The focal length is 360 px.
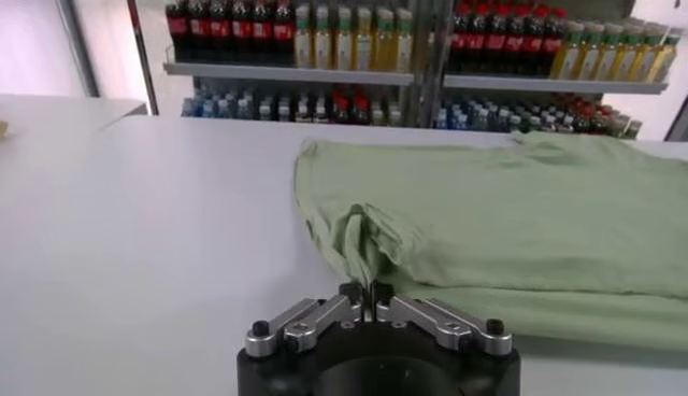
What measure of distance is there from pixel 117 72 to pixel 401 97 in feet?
5.161

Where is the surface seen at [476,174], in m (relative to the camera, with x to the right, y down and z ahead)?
(0.164, -0.035, 0.437)

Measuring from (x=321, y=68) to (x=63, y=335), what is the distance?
1211 mm

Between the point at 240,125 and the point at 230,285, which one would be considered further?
the point at 240,125

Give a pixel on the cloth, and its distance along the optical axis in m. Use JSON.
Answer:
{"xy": [484, 215], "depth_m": 0.357}

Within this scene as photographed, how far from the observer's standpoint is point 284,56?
4.181 feet

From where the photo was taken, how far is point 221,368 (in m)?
0.204

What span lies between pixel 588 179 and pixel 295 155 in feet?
1.210

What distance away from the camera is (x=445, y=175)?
431 millimetres

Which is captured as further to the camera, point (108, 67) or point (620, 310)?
point (108, 67)

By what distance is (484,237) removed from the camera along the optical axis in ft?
1.054

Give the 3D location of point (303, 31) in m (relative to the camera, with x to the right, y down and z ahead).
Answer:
(-0.140, -0.595, 1.224)

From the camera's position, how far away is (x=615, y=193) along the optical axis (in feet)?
1.348

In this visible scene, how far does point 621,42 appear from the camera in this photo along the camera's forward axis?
4.207 feet

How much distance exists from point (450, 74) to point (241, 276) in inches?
48.77

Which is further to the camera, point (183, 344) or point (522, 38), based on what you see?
point (522, 38)

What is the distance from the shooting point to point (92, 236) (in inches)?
11.68

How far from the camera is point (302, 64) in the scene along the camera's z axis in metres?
1.271
